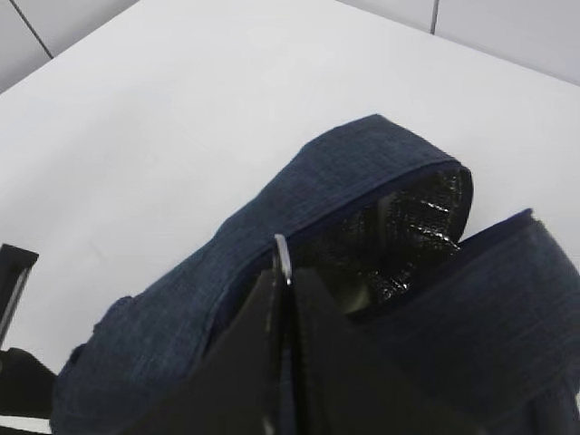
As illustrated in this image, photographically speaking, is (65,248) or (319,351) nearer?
(319,351)

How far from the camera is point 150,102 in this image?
0.539 m

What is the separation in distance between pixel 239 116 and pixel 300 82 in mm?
83

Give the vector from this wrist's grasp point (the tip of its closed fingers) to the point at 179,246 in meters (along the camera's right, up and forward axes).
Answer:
(-0.104, -0.018, 0.294)

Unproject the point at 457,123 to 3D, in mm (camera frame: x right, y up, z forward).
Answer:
(164, 77, 445)

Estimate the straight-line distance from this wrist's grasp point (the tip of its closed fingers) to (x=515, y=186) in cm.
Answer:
34.0

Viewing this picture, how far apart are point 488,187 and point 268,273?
34.2 cm

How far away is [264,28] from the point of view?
58.7 cm

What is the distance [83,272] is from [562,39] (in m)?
0.509

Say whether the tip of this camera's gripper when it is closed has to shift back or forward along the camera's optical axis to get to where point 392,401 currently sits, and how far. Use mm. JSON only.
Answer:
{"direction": "back", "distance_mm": 58}

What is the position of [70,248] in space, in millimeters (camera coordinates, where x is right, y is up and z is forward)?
(-215, -46, 434)

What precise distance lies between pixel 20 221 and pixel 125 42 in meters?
0.292

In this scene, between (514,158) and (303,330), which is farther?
(514,158)

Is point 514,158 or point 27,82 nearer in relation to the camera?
point 514,158

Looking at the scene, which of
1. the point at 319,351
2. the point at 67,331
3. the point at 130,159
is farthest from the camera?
the point at 130,159

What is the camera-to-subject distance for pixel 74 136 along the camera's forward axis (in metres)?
0.526

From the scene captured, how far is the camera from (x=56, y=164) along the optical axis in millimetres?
504

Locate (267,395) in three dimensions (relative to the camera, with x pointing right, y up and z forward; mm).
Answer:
(-4, -28, 65)

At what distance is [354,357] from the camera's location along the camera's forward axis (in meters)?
0.076

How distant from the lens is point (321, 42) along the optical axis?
0.553 m

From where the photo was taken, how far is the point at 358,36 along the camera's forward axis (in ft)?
1.795

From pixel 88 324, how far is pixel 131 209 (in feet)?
0.386

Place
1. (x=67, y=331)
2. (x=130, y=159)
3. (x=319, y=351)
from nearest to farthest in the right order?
1. (x=319, y=351)
2. (x=67, y=331)
3. (x=130, y=159)

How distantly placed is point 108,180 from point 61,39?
0.301 m

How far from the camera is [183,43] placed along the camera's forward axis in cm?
59.7

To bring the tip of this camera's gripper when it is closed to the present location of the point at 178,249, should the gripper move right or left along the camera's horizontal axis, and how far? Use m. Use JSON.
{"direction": "left", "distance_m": 0.104}

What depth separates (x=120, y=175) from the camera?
0.479m
